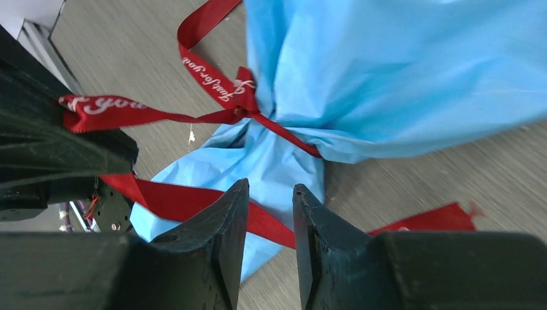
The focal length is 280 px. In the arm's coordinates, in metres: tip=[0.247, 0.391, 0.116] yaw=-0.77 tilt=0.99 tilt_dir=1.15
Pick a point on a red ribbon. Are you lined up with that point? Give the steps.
Red ribbon: at (105, 112)
Going straight down, the gripper lands at: (325, 178)
Gap right in the picture: about -0.045 m
Gap up in the picture: about 0.033 m
Picture right, in the arm's axes = (cos(yaw), sin(yaw)) = (cos(-0.77), sin(-0.77)) = (0.718, -0.696)
Picture up, in the arm's axes = (-sin(yaw), cos(yaw)) = (0.696, 0.718)
Move = gap right * picture right + gap up * picture up = -0.045 * (0.718, -0.696) + 0.033 * (0.696, 0.718) = (-0.009, 0.055) m
New position = tip + move = (0.247, 0.391) + (-0.009, 0.055) = (0.238, 0.446) m
Length of the move = sqrt((-0.009)^2 + 0.055^2) = 0.056 m
Lined up (within 0.02 m)? 0.056 >= 0.02, so no
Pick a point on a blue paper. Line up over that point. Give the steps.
Blue paper: at (395, 77)
Going straight down, the gripper lands at: (325, 178)
Gap right in the picture: about 0.060 m
Gap up in the picture: about 0.062 m
Picture right, in the arm's axes = (cos(yaw), sin(yaw)) = (cos(-0.77), sin(-0.77)) = (0.718, -0.696)
Picture up, in the arm's axes = (-sin(yaw), cos(yaw)) = (0.696, 0.718)
Move = gap right * picture right + gap up * picture up = 0.060 * (0.718, -0.696) + 0.062 * (0.696, 0.718) = (0.086, 0.003) m
New position = tip + move = (0.247, 0.391) + (0.086, 0.003) = (0.333, 0.394) m
Length of the move = sqrt(0.086^2 + 0.003^2) = 0.086 m
Lined up already (within 0.02 m)? 0.086 >= 0.02, so no
